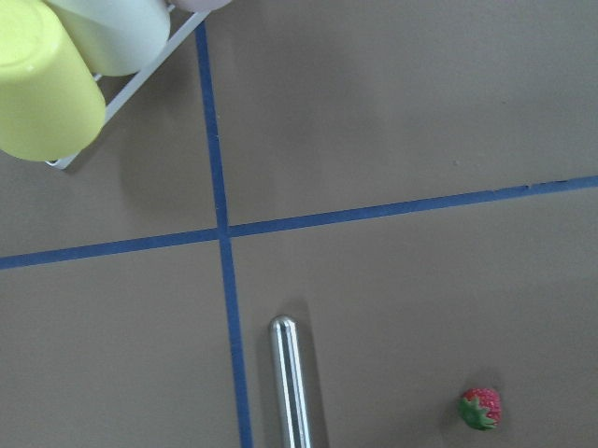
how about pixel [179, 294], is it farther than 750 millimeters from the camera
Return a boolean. false
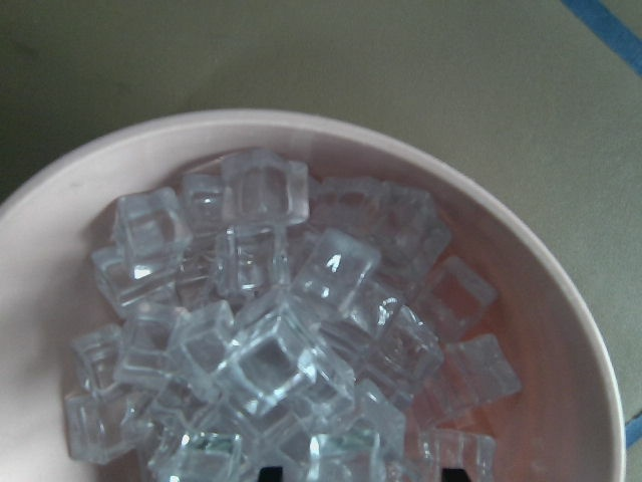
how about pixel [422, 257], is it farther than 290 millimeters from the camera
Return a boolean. false
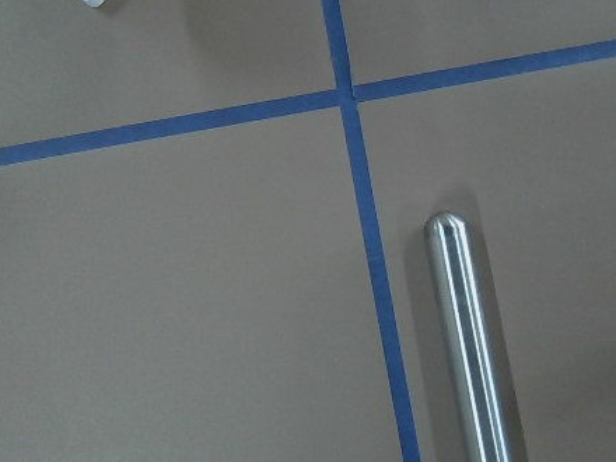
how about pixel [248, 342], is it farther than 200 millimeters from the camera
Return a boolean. true
